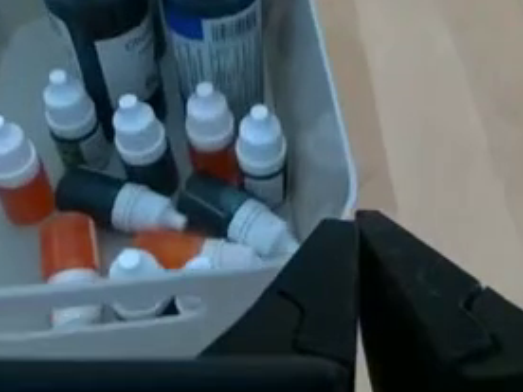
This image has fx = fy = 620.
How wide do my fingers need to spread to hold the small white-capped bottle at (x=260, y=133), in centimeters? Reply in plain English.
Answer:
Around 1.6 cm across.
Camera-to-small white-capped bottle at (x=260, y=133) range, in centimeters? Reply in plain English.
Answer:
20.6 cm from the camera.
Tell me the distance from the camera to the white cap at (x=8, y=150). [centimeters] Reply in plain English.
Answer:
Depth: 20.0 cm.
